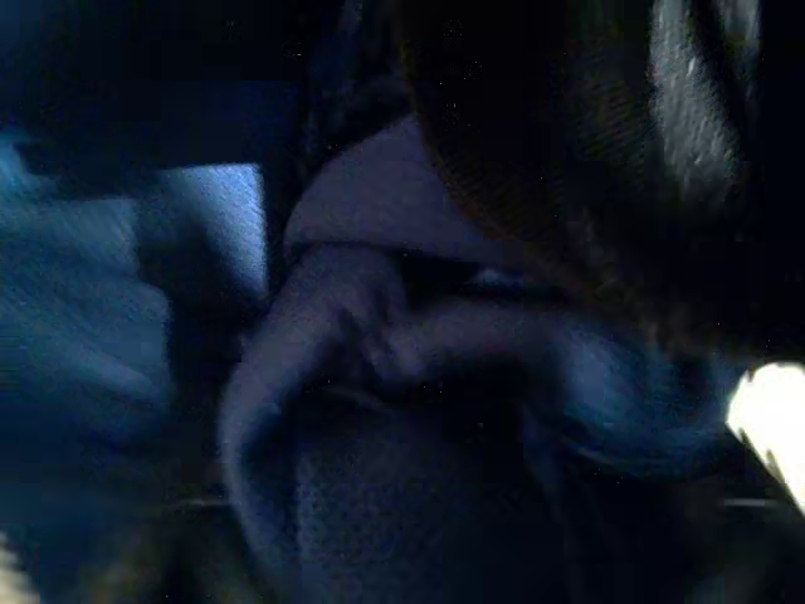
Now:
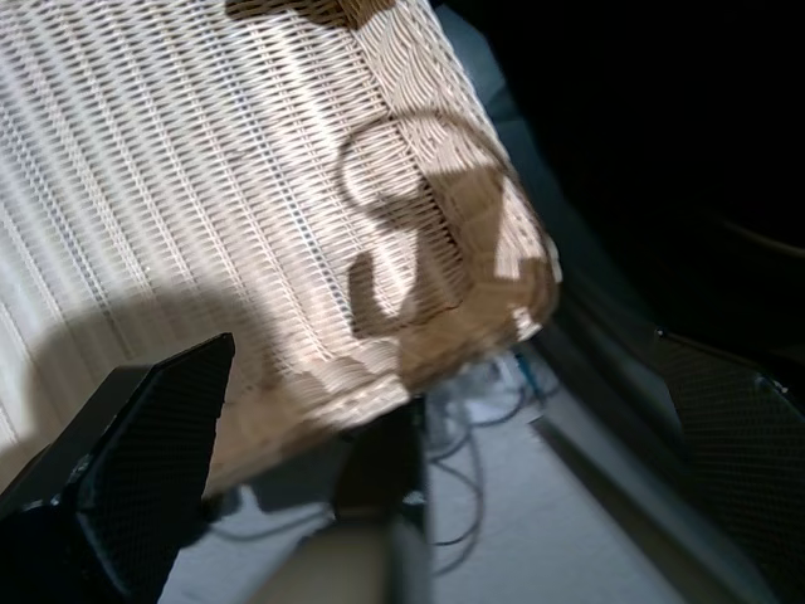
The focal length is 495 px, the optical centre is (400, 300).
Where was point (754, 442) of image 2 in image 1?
on the gripper
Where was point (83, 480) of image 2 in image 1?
on the gripper
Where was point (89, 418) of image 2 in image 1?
on the gripper
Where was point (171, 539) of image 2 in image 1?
on the gripper
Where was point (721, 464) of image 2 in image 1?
on the gripper
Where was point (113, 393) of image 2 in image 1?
on the gripper
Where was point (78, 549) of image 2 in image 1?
on the gripper
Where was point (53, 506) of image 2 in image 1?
out of view
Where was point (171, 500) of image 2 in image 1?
on the gripper
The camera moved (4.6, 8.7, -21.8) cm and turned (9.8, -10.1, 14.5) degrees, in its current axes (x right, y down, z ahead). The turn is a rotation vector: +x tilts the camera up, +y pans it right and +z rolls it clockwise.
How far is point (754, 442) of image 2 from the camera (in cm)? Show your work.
Same point in image 1: it moves with the camera, so can't triangulate
Depth by eye ~ 8.9 cm
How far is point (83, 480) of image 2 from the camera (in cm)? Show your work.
Same point in image 1: it moves with the camera, so can't triangulate
Depth by eye ~ 6.2 cm
